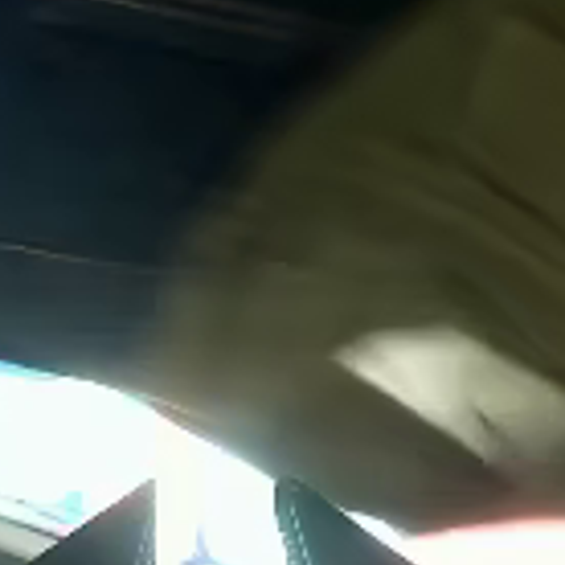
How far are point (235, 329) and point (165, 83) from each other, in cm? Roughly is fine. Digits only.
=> 9
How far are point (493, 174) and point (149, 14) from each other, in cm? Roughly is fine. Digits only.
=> 14
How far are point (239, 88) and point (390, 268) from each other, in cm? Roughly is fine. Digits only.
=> 9
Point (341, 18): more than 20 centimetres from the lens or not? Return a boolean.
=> true
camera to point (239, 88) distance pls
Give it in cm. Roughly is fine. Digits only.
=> 36
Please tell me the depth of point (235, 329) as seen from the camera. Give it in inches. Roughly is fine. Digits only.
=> 13
